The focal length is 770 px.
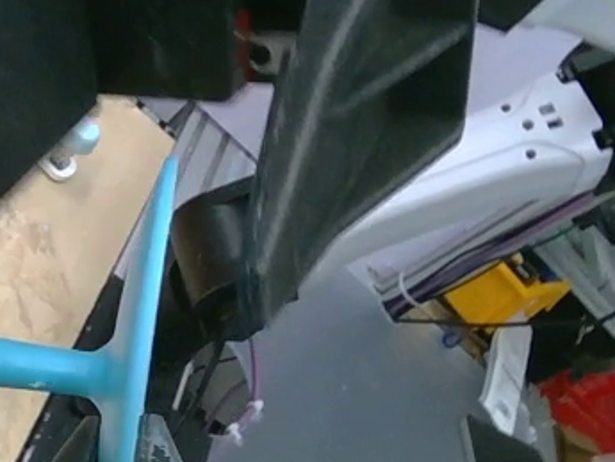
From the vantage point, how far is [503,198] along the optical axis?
485mm

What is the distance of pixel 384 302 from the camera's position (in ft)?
2.796

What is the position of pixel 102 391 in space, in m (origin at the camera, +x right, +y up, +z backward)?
(-0.033, -0.026, -0.119)

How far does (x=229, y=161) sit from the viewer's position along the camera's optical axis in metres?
0.776

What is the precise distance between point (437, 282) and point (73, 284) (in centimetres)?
42.8

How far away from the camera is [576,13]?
35.2 centimetres

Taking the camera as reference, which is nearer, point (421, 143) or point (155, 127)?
point (421, 143)

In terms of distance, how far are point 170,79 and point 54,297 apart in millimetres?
361

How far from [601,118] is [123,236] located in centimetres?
34.6

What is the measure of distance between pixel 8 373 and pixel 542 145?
404 mm

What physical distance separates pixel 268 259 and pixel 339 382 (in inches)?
23.83

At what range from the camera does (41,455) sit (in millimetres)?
440

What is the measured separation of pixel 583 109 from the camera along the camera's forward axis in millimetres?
481

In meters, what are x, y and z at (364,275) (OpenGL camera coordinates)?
(0.058, -0.050, -0.857)

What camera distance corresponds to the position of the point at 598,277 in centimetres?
133.8

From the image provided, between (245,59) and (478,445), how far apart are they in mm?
705

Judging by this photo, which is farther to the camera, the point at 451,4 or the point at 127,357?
the point at 451,4

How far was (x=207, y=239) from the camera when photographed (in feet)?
1.545

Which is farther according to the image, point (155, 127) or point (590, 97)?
point (155, 127)

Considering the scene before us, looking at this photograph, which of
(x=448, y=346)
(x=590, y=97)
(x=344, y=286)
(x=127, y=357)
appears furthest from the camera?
(x=448, y=346)

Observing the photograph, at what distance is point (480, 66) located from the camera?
71.5 centimetres

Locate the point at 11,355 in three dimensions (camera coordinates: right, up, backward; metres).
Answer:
(-0.048, -0.020, -0.118)

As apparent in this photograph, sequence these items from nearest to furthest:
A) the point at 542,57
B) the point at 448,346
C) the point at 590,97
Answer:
1. the point at 590,97
2. the point at 542,57
3. the point at 448,346
